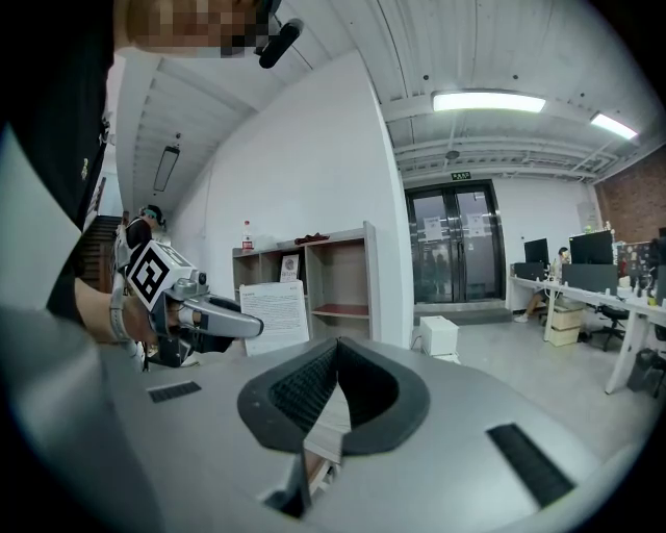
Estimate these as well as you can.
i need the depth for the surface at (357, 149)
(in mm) About 683 millimetres.
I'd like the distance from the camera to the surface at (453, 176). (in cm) About 209 centimetres.
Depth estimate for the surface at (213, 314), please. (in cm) About 15 centimetres.
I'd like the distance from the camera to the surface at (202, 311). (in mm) About 148 millimetres.
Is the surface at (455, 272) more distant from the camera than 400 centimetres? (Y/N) N.
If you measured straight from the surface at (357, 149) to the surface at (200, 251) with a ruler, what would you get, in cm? About 192 centimetres.
